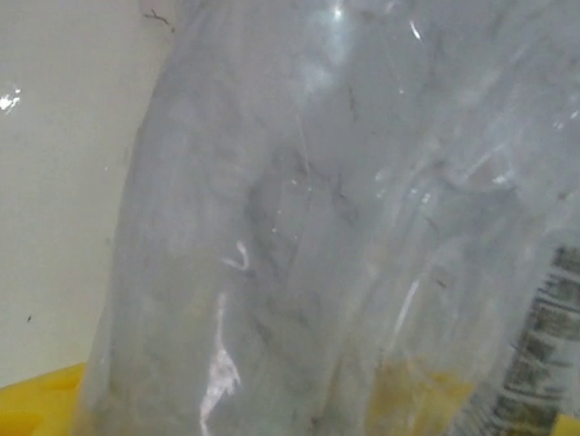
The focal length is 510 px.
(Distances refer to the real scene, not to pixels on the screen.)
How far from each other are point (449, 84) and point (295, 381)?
2.76 inches

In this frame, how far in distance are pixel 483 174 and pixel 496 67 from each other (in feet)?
0.080

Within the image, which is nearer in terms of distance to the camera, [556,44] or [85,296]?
[85,296]

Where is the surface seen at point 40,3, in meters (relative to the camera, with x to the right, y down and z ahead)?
(-0.052, -0.045, 0.099)

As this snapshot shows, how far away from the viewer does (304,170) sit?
10.5 centimetres

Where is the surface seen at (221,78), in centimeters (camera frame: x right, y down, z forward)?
(-1.4, -2.9, 10.4)

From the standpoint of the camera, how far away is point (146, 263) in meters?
0.098

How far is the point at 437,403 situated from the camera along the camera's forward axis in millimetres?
77

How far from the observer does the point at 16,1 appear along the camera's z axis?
98 mm

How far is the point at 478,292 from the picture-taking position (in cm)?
10.9

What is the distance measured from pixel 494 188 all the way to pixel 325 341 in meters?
0.048

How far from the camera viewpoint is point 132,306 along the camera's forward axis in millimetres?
97

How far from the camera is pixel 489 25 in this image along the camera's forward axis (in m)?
0.115

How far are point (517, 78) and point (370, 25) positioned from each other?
0.113 feet

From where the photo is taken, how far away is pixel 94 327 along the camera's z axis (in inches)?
3.76

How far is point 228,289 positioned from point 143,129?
0.036 m

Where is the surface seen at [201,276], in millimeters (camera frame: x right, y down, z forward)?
(-18, 12, 100)

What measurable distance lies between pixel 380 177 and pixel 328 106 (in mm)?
18

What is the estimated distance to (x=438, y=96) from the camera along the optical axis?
0.111m
